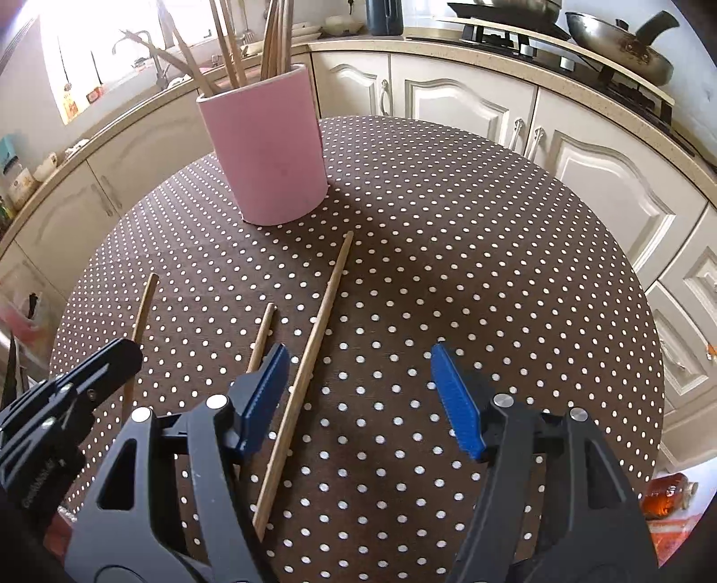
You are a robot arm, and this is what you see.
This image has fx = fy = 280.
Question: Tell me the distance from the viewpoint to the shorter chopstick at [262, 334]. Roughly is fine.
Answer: Approximately 15 cm.

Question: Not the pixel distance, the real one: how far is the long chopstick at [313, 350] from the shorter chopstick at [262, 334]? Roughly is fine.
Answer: Approximately 3 cm.

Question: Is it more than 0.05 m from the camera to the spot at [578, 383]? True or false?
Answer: True.

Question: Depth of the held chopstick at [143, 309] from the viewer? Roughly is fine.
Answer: Approximately 11 cm.

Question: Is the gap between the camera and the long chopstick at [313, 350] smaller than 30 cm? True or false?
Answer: True.

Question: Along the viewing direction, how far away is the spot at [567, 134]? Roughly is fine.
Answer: Approximately 37 cm.

